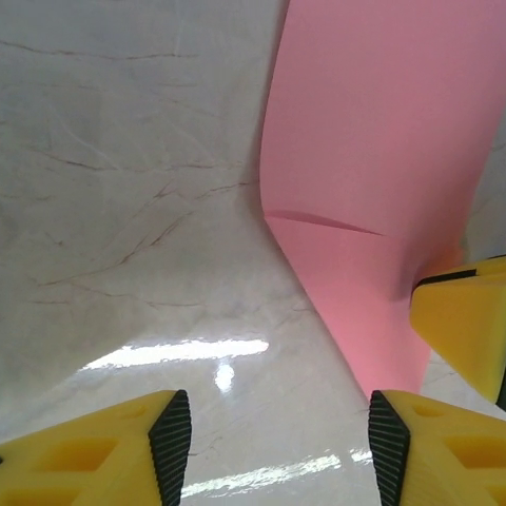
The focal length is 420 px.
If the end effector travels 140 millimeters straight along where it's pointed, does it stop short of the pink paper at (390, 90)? No
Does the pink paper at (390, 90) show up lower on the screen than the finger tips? No
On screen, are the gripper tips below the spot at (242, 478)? No
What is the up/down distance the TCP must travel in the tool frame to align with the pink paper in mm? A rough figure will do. Up by 62 millimeters
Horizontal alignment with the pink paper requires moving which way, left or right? Right
